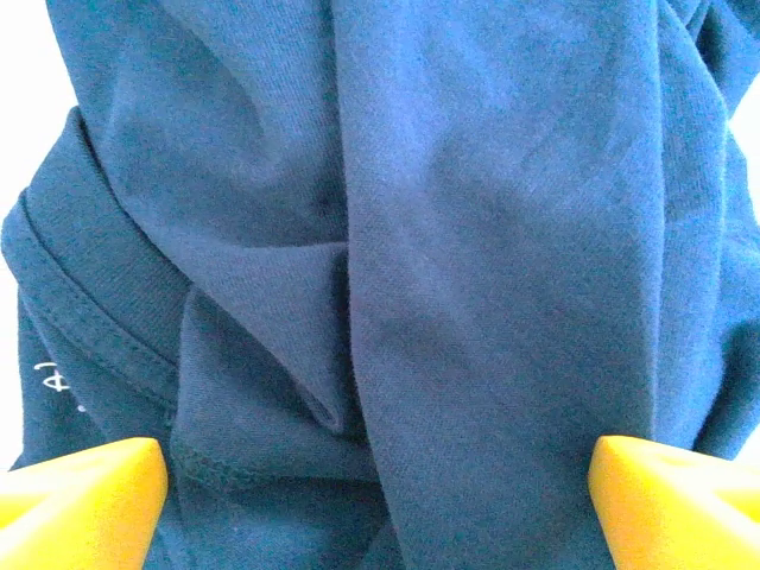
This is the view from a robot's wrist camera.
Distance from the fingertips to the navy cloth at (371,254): 4.2 cm.
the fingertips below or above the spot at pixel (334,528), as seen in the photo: Above.
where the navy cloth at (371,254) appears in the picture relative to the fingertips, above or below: Above.
